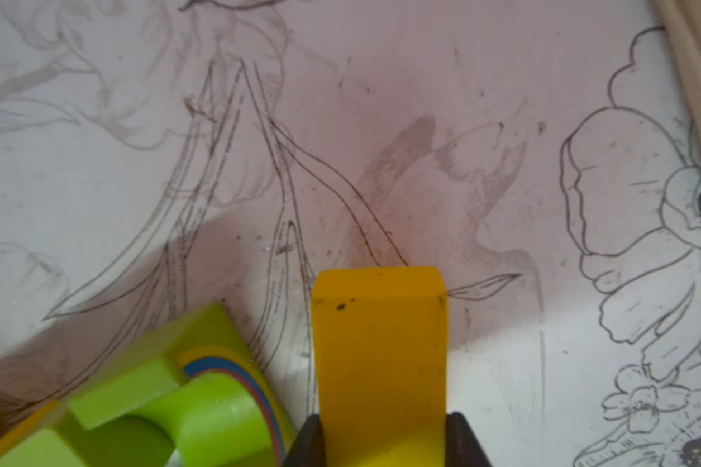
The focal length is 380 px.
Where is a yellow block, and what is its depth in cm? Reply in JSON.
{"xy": [379, 352], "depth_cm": 8.7}
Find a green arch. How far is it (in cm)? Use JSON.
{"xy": [210, 417], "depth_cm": 10.6}
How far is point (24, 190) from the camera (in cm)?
10.6
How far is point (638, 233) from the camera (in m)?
0.108
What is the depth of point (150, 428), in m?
0.105
